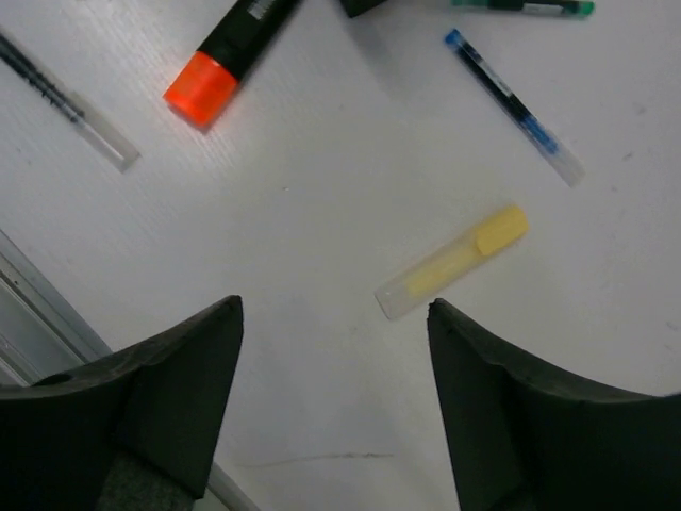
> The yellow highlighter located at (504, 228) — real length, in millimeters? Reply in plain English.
The actual length of the yellow highlighter located at (504, 228) is close to 115 millimeters.
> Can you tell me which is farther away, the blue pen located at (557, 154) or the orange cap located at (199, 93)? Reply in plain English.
Of the pair the blue pen located at (557, 154) and the orange cap located at (199, 93), the one farther out is the blue pen.
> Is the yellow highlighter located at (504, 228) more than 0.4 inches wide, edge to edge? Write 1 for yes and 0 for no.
1
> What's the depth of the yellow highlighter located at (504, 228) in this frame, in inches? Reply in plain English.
The camera is separated from the yellow highlighter located at (504, 228) by 11.0 inches.
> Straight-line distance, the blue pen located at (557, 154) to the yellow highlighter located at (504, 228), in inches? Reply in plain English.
The 3D distance between the blue pen located at (557, 154) and the yellow highlighter located at (504, 228) comes to 3.0 inches.
